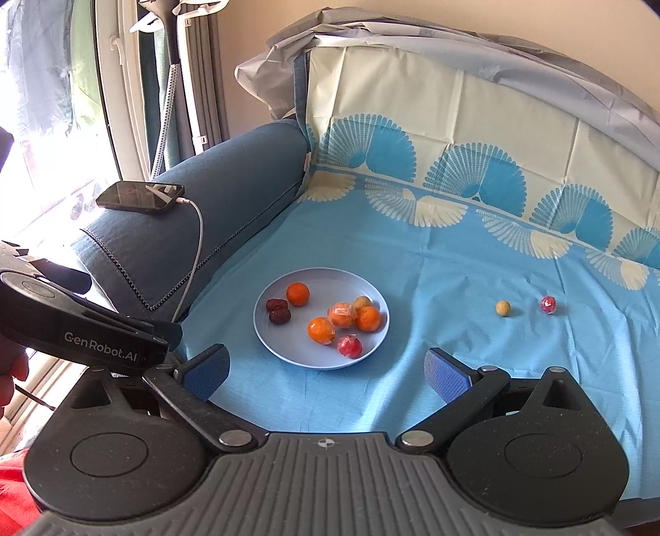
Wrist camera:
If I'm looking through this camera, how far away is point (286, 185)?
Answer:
In this image, the depth of point (286, 185) is roughly 71.4 centimetres.
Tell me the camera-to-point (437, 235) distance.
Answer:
Along the camera's viewing axis, point (437, 235) is 63.0 centimetres out.
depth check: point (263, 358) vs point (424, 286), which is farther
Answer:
Given point (263, 358) and point (424, 286), the farther one from the lens is point (424, 286).
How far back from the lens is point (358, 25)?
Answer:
Point (358, 25) sits 60.4 centimetres from the camera.
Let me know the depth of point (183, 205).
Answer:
The depth of point (183, 205) is 44.0 centimetres.
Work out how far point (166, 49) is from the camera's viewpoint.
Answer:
Looking through the camera, point (166, 49) is about 62.5 centimetres away.
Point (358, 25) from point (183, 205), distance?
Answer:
The distance from point (358, 25) to point (183, 205) is 64.1 centimetres.
